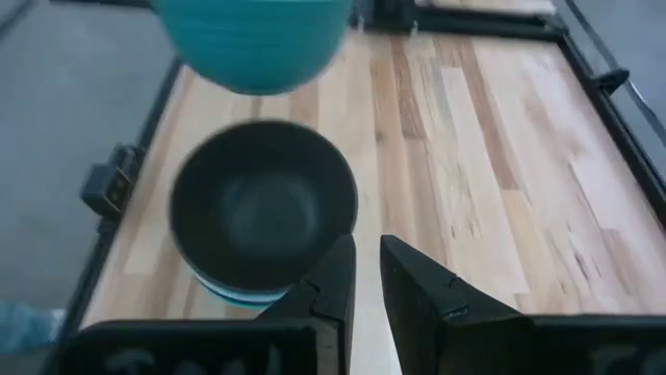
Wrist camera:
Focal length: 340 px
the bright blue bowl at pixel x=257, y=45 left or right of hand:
left
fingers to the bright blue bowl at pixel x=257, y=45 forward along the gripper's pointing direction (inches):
6
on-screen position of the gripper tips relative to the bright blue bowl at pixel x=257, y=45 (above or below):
below
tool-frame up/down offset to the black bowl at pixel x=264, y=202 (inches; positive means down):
3
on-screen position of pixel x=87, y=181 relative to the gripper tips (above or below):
above
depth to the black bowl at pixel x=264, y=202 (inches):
13
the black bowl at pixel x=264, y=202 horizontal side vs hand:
left
